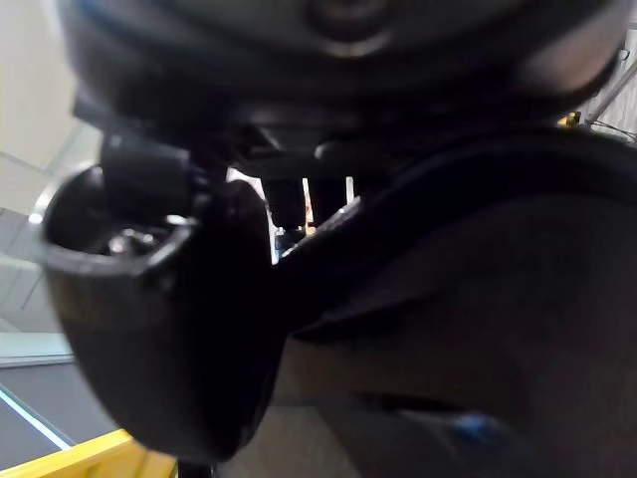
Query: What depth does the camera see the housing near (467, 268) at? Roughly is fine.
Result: From where the picture was taken, the housing near (467, 268) is about 6 cm away.
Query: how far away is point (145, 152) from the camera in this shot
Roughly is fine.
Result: From the viewpoint of this photo, point (145, 152) is 5 cm away.
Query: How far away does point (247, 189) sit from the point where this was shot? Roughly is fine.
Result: The z-distance from the camera to point (247, 189) is 6 cm.
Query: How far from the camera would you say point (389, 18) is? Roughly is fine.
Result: Point (389, 18) appears at a camera distance of 4 cm.
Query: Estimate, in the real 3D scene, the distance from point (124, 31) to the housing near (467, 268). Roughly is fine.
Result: A string stretched from point (124, 31) to the housing near (467, 268) would measure 7 cm.
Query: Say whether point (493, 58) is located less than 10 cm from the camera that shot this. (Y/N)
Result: Y
